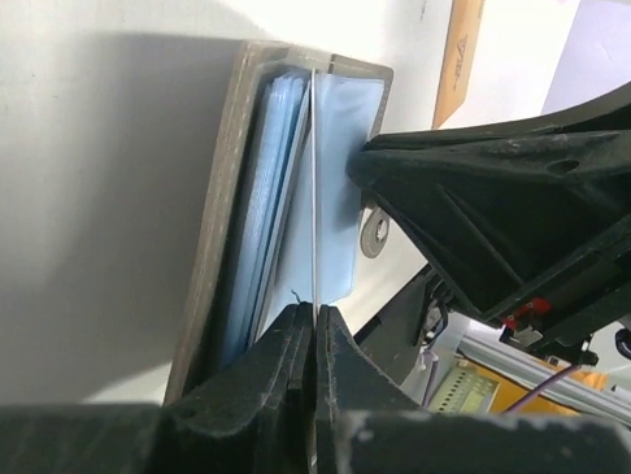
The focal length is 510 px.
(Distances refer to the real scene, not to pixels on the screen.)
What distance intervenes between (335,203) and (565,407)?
758 millimetres

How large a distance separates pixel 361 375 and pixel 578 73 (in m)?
0.728

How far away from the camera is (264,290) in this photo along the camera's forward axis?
0.429ft

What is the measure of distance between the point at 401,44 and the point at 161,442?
8.52 inches

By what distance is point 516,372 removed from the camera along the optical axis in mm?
827

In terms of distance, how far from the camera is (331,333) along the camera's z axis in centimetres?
11.4

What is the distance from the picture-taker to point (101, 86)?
0.342ft

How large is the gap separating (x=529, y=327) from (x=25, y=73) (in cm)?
17.3

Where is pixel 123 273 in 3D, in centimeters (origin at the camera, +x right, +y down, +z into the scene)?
(-4.8, 0.9, 12.8)

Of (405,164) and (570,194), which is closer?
(570,194)

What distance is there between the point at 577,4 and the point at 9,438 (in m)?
0.723

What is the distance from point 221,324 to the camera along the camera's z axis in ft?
0.415

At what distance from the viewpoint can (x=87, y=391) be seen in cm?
13.1

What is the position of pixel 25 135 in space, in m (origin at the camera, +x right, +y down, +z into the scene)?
(-0.053, -0.018, 0.094)

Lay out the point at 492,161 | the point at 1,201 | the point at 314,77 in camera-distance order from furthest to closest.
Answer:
the point at 492,161, the point at 314,77, the point at 1,201

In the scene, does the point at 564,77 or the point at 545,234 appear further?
the point at 564,77

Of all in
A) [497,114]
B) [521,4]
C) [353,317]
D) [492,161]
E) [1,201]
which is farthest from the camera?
[497,114]

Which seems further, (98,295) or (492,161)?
(492,161)

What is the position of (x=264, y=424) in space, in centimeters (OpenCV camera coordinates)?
(-0.6, 2.4, 6.3)

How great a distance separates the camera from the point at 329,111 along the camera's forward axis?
0.530 ft

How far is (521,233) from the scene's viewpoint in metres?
0.180

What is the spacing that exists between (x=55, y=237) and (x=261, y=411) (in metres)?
0.064

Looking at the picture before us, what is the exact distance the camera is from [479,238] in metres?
0.188
